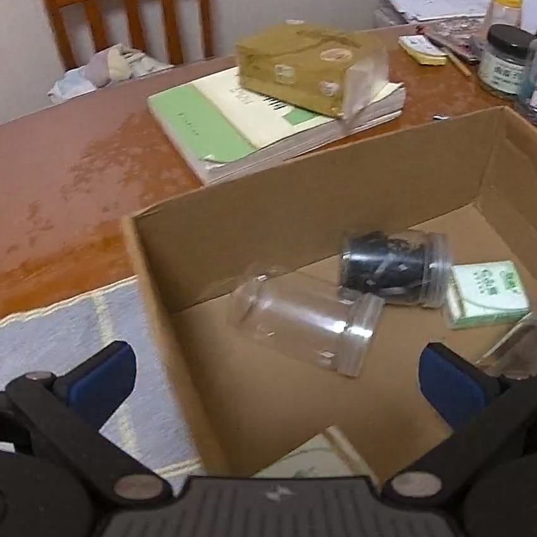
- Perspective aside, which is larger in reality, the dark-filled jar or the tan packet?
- The tan packet.
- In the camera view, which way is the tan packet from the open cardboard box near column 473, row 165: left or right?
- Left.
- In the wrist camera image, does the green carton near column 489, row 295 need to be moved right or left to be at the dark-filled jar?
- Left.
